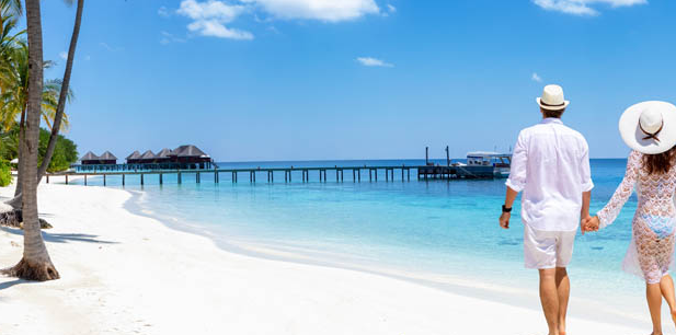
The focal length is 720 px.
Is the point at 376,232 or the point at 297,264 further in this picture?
the point at 376,232

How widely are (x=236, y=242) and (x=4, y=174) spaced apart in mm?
21242

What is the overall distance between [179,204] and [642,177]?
111ft

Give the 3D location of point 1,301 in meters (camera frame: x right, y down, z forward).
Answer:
(-3.74, 1.49, 7.85)

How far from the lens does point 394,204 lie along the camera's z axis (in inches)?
1622

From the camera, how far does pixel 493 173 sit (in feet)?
267

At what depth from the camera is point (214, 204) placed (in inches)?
1534

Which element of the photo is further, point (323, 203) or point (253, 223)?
point (323, 203)

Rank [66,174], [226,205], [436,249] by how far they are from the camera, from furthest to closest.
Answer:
1. [66,174]
2. [226,205]
3. [436,249]

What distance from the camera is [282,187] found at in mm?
66828

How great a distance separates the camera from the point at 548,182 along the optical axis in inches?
221

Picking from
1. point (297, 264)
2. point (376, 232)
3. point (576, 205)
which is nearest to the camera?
point (576, 205)

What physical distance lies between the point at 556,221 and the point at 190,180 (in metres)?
75.5

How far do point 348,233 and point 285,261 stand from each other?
815 cm

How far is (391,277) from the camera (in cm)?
1323

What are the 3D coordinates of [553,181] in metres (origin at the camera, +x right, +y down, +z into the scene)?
(1.63, 0.09, 5.62)

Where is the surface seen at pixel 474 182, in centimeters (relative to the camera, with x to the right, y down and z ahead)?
(1409, 140, 7631)

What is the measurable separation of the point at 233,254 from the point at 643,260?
11.0 metres

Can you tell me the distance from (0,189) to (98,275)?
967 inches

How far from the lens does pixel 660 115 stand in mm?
5510

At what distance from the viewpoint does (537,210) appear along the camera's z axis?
18.5 feet

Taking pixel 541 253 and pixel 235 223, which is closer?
pixel 541 253

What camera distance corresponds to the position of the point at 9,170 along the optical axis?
3942cm
